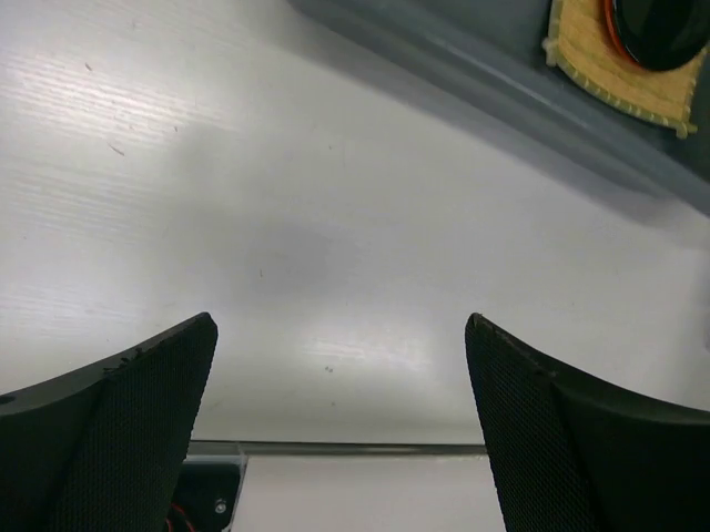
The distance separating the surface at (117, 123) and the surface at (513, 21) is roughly 35 cm.
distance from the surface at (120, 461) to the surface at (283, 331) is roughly 31 cm
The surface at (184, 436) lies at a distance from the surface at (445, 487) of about 48 cm.
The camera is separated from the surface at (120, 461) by 9 cm.
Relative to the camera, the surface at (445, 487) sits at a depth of 53 cm.
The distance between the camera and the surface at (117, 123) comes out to 31 cm.
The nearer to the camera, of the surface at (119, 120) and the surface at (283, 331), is the surface at (119, 120).
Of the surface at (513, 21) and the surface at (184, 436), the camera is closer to the surface at (184, 436).
